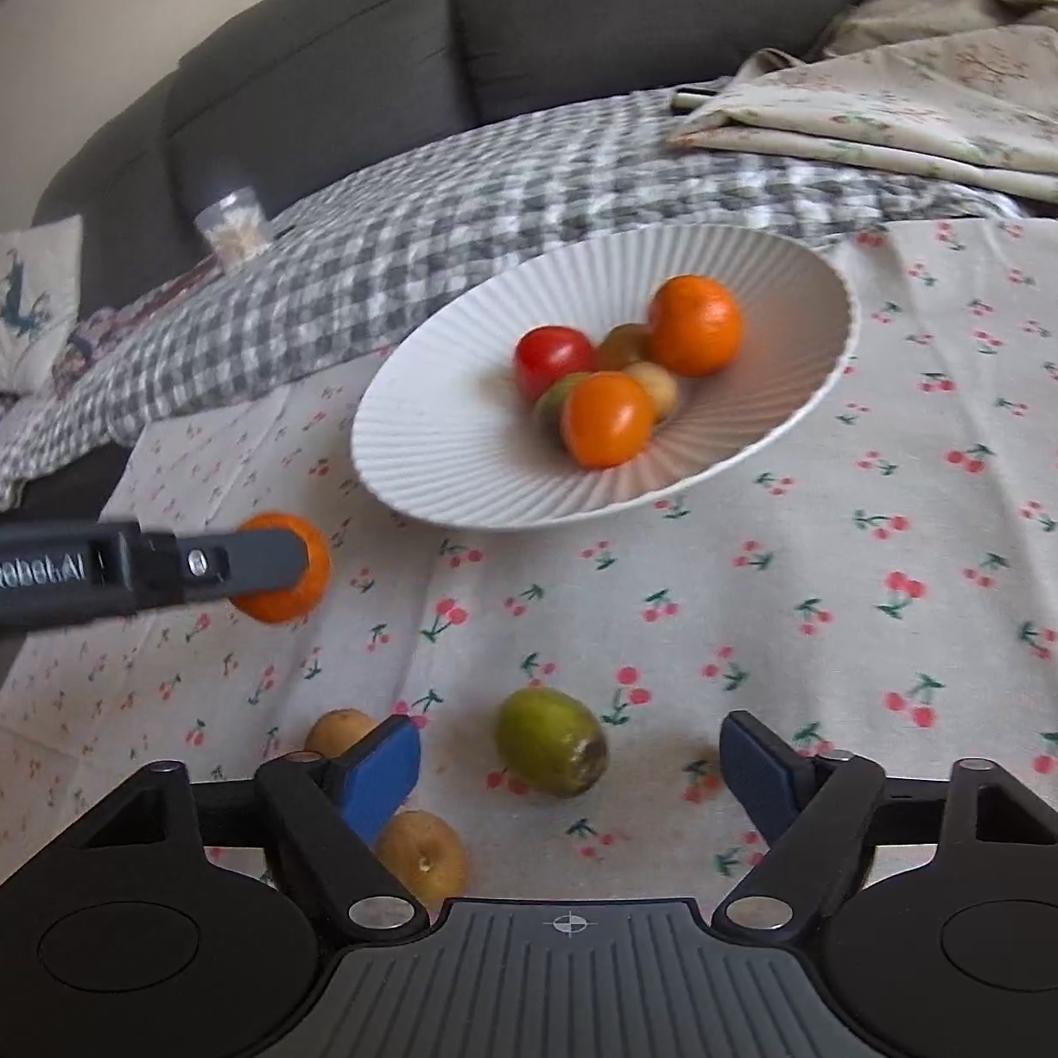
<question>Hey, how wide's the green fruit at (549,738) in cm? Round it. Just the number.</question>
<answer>3</answer>
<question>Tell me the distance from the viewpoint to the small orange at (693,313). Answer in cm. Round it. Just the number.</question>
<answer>23</answer>
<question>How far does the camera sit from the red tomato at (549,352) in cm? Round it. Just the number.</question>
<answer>27</answer>
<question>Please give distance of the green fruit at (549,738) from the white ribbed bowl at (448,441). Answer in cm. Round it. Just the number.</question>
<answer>15</answer>
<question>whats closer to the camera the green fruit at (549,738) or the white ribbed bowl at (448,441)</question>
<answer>green fruit</answer>
